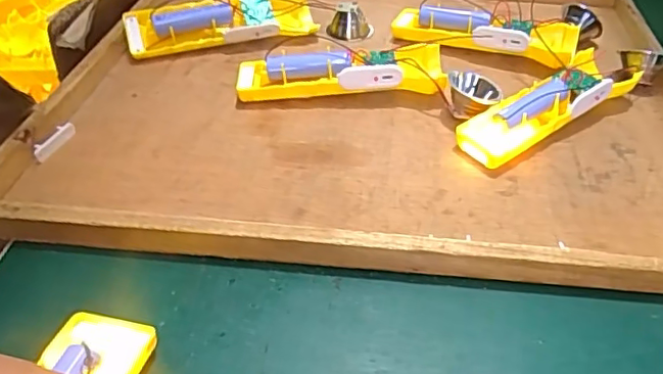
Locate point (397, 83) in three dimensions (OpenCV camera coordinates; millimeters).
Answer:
(52, -81, 444)

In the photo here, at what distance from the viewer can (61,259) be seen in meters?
0.350

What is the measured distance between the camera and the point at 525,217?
0.357 metres

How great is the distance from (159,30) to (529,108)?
31.2cm

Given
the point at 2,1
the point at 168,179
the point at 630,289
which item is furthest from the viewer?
the point at 2,1

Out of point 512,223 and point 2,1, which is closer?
point 512,223

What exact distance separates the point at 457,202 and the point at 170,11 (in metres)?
0.300

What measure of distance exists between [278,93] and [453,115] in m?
0.137

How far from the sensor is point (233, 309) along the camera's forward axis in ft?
1.039

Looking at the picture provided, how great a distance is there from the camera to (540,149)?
40.3 cm

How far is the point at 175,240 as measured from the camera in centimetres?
33.9

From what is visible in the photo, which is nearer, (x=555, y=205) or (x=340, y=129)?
(x=555, y=205)

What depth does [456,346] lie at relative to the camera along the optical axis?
294 mm

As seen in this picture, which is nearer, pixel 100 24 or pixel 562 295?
pixel 562 295

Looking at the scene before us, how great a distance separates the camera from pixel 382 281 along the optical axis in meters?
0.329

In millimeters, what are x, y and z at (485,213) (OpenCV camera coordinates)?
(99, 17, 361)

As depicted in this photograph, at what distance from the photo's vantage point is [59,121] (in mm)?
423

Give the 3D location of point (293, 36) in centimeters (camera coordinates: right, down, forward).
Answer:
(-3.4, -14.1, 53.9)

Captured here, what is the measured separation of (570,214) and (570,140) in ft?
0.262

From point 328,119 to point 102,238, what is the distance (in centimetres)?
18.1

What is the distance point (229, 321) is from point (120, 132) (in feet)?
0.630

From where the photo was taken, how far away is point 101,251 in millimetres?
353

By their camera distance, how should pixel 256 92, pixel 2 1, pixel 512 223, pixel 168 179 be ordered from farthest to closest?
pixel 2 1
pixel 256 92
pixel 168 179
pixel 512 223
